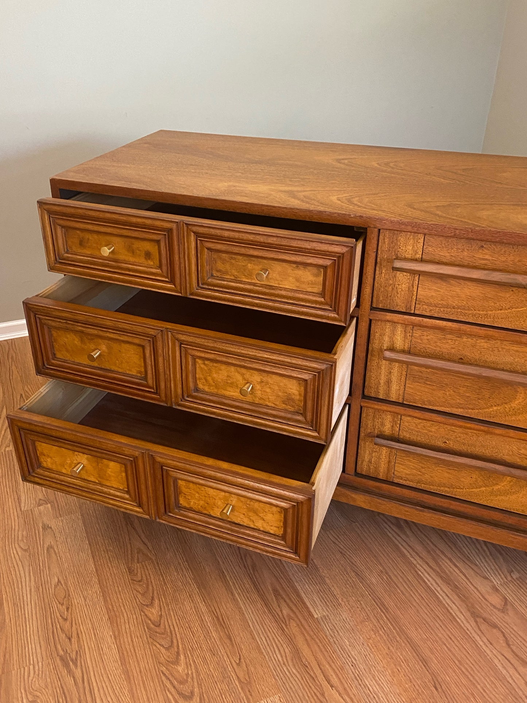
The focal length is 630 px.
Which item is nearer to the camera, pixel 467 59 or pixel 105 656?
pixel 105 656

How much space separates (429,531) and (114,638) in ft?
1.99

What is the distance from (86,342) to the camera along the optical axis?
1044mm

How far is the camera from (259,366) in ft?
3.07

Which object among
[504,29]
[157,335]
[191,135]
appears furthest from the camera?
[504,29]

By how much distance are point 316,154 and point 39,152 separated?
781 millimetres

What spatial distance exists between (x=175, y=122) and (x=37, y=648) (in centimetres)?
125

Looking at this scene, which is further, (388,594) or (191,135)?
(191,135)

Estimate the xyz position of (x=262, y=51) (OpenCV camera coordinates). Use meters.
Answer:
(0.00, -0.76, 1.59)

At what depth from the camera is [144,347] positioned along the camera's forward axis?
1.00m

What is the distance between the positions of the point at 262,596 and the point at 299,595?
2.5 inches

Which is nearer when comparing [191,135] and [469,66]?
[191,135]

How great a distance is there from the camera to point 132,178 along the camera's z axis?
40.6 inches

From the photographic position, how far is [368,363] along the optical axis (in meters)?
1.02

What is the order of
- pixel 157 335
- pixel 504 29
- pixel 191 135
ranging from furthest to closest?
pixel 504 29 → pixel 191 135 → pixel 157 335

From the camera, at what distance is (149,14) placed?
1.50 m

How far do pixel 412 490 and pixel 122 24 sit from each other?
4.11 feet

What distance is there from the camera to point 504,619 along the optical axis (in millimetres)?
1037

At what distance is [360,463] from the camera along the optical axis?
1115mm

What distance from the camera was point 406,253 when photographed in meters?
0.91

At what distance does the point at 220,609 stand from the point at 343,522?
303 millimetres

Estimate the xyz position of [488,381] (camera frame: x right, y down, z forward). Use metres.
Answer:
(0.34, 0.04, 0.95)

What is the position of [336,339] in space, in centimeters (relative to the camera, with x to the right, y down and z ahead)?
(13, -2, 110)
